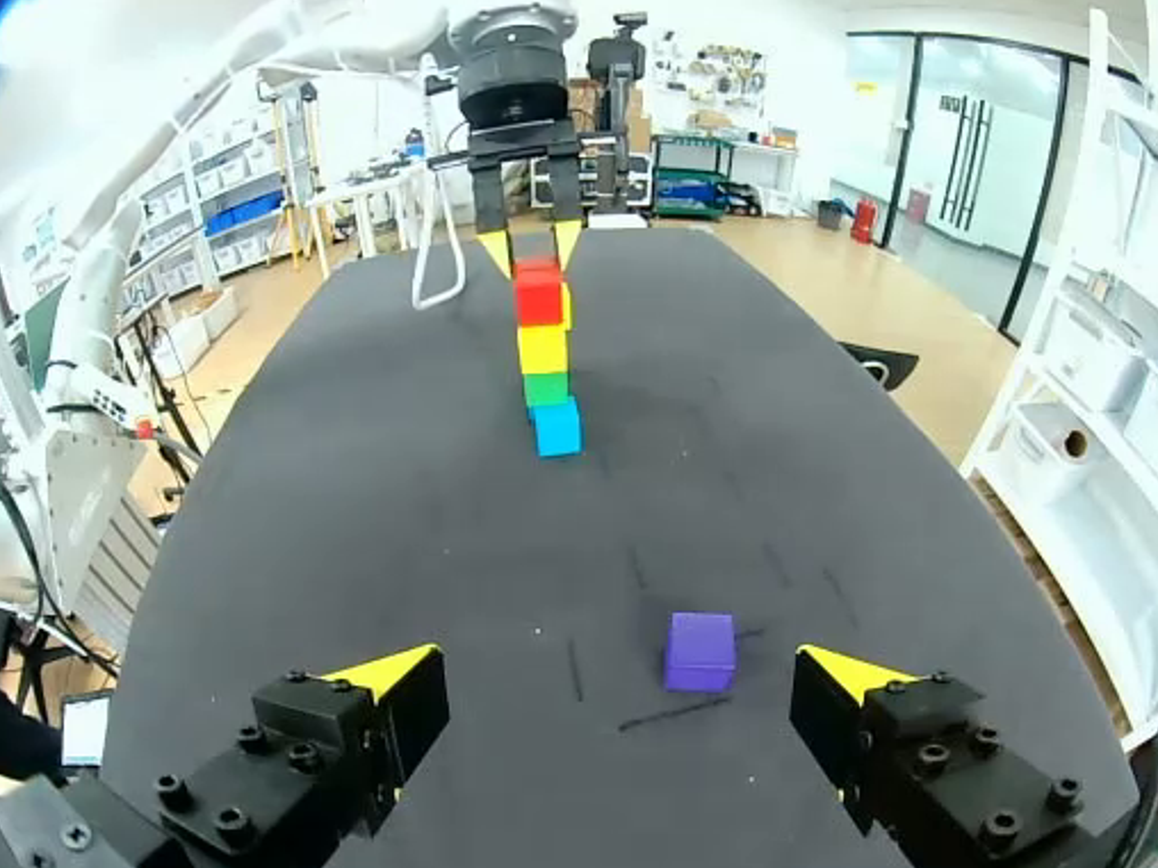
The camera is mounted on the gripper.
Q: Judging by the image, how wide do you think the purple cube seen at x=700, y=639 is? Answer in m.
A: 0.031 m
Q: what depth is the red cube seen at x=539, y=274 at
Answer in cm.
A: 29.2 cm
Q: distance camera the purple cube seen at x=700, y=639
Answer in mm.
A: 212 mm
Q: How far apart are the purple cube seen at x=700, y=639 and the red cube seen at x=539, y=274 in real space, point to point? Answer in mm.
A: 243 mm
